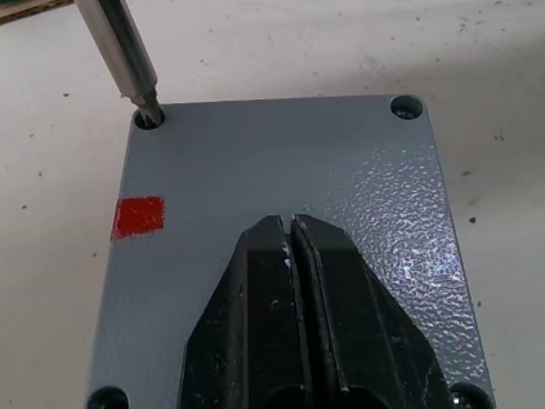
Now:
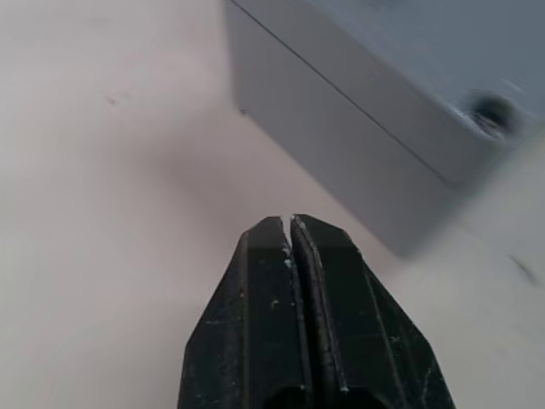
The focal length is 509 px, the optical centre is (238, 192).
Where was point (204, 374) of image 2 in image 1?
on the gripper
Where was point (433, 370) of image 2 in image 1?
on the gripper
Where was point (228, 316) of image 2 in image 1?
on the gripper
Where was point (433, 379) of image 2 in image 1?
on the gripper
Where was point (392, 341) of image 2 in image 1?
on the gripper
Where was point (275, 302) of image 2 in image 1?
on the gripper
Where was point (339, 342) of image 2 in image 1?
on the gripper
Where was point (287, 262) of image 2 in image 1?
on the gripper
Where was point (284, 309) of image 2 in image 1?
on the gripper
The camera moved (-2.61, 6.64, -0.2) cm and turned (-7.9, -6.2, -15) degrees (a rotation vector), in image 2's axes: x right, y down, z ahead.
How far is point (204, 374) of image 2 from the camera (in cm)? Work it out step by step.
Same point in image 1: it moves with the camera, so can't triangulate
Depth by eye ≈ 6.0 cm
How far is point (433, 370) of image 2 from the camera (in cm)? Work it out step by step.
Same point in image 1: it moves with the camera, so can't triangulate
Depth by eye ≈ 6.1 cm
